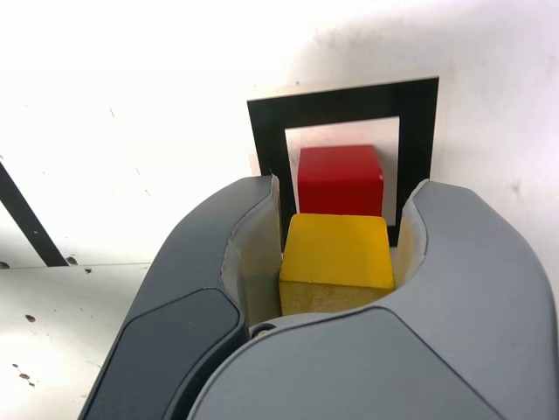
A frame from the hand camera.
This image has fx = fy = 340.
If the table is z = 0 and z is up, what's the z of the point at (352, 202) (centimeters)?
The point at (352, 202) is 3.8 cm above the table.

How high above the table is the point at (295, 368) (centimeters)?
The point at (295, 368) is 15.0 cm above the table.

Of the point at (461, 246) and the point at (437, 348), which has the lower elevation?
The one that's lower is the point at (461, 246).

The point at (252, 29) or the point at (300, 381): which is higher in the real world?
The one that's higher is the point at (300, 381).

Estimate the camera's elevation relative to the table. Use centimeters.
The camera is 18.2 cm above the table.

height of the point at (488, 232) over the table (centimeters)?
Relative to the table, the height of the point at (488, 232) is 11.5 cm.

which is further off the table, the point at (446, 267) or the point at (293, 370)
The one that's higher is the point at (293, 370).

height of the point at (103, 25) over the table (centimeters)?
Relative to the table, the height of the point at (103, 25) is 0.0 cm.

